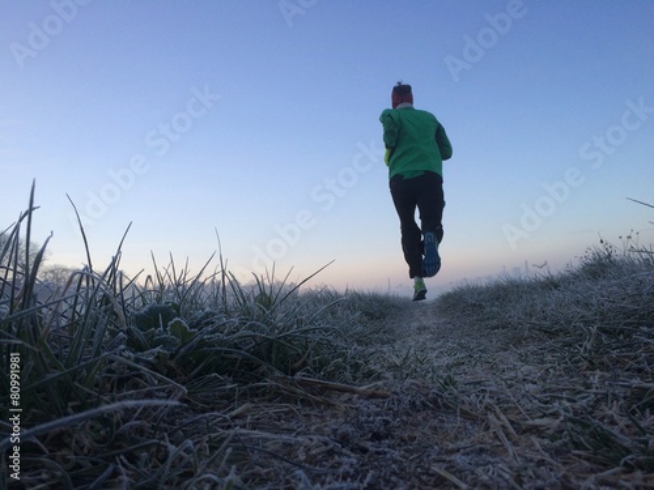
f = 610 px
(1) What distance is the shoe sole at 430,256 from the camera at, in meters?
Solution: approximately 4.65 metres
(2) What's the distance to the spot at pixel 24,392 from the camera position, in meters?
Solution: approximately 1.85 metres
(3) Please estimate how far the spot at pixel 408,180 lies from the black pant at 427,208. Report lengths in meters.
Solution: approximately 0.25 metres
